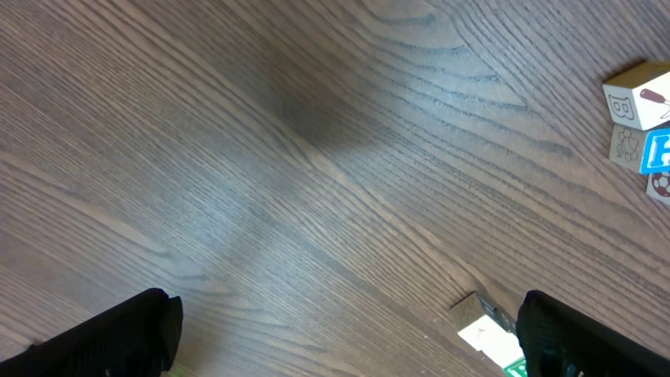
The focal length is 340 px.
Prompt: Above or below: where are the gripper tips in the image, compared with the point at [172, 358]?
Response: In the image, the gripper tips are above the point at [172, 358].

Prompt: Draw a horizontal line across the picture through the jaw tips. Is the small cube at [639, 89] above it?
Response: Yes.

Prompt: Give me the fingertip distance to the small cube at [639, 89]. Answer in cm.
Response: Around 23.6 cm to the small cube at [639, 89].

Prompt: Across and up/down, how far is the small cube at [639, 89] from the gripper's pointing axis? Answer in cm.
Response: It's 18.6 cm to the right and 3.6 cm up.

